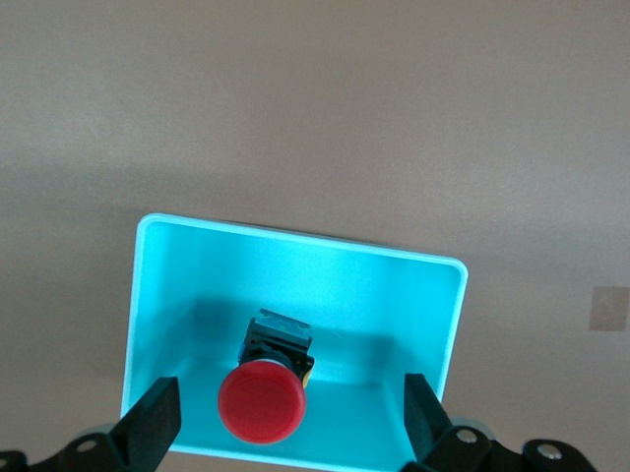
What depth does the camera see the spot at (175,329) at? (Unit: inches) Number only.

8.5

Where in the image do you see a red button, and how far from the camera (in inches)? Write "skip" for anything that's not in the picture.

(263,401), 6.5 in

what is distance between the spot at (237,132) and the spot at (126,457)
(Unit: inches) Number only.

6.7

